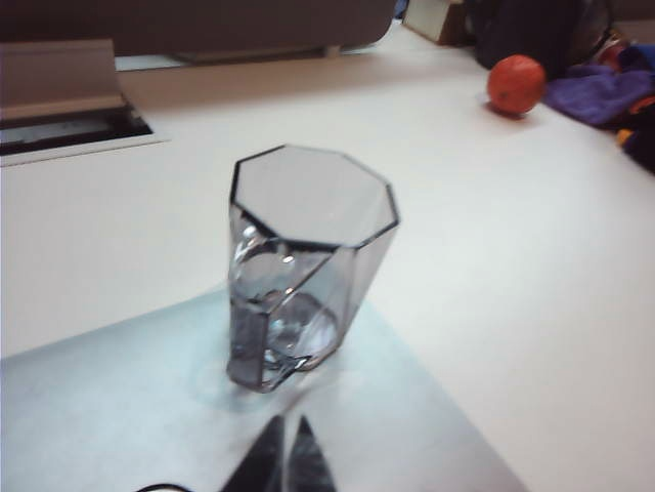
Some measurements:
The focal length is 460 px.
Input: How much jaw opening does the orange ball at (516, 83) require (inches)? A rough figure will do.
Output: Around 3 inches.
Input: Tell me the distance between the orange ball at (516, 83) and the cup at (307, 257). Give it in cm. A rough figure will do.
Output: Around 54 centimeters.
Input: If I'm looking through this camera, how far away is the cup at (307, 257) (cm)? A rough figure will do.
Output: Around 19 centimeters.
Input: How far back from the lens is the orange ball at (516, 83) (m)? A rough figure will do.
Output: Around 0.62 meters.
